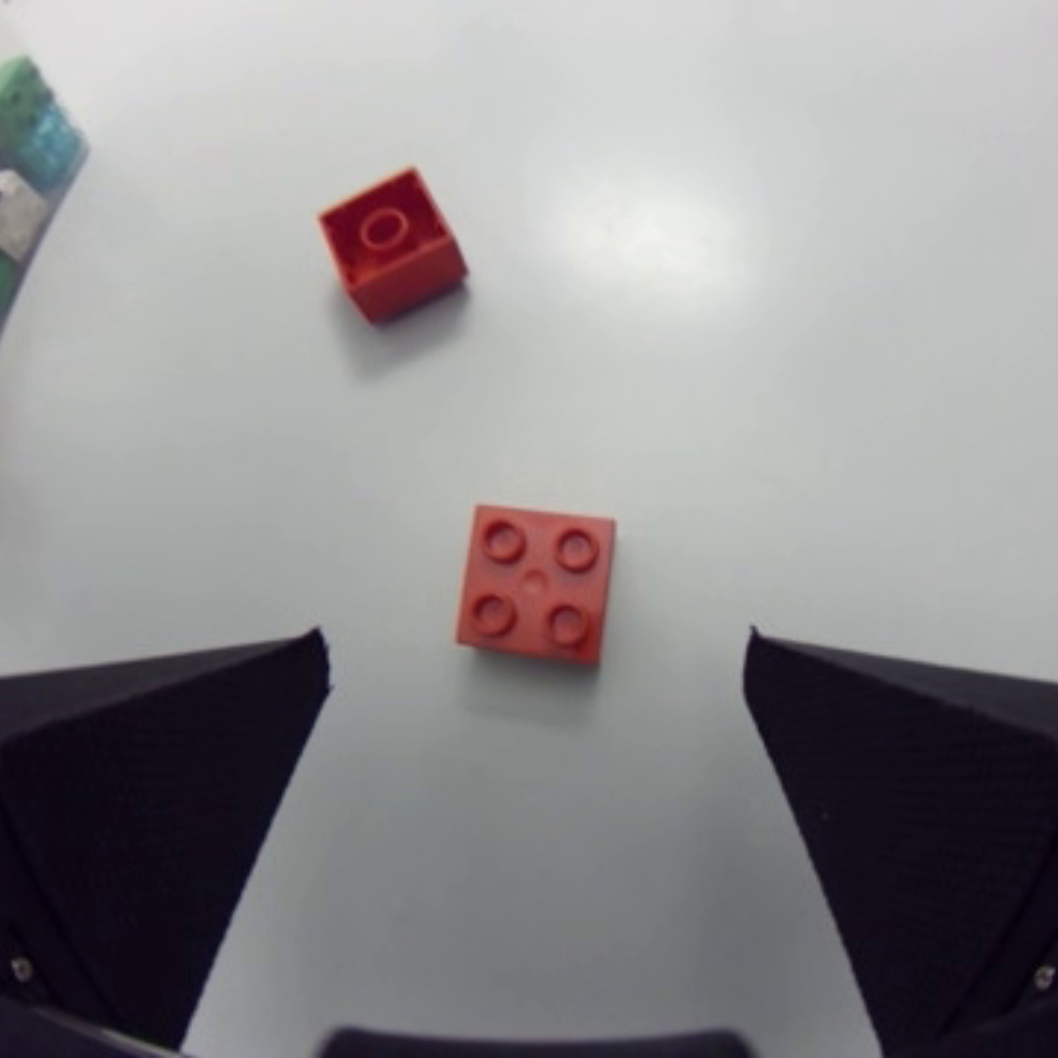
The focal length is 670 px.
Find the true width of the flat red brick located at (536, 583). In m, please. Roughly is fine.
0.03

What's the z-distance of the small red brick located at (392, 242) from the camera? In m, please. Roughly is fine.
0.17

